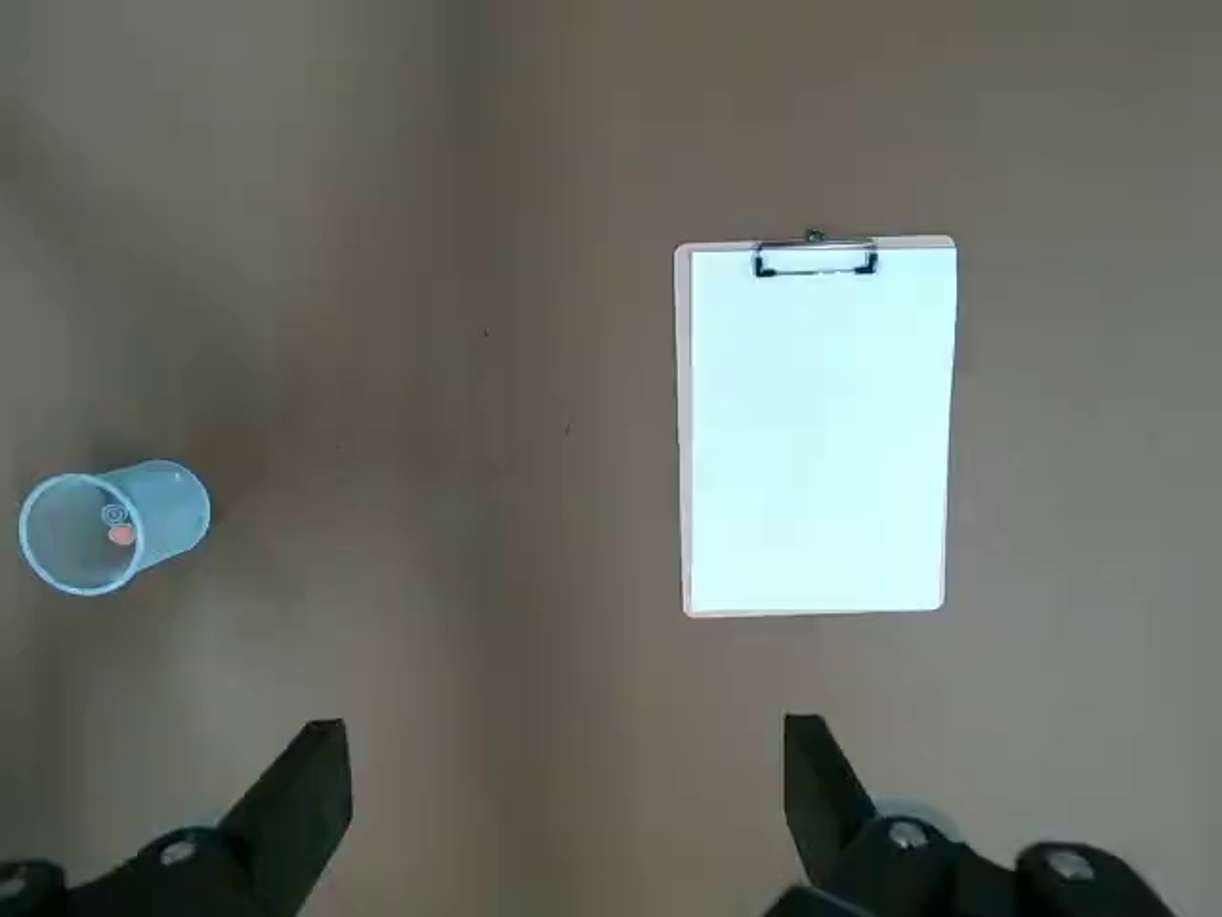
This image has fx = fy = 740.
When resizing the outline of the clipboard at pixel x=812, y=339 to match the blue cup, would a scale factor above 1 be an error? yes
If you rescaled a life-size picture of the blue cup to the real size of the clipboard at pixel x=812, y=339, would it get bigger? yes
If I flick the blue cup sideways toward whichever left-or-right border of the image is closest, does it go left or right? left
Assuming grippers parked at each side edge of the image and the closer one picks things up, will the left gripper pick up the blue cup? yes
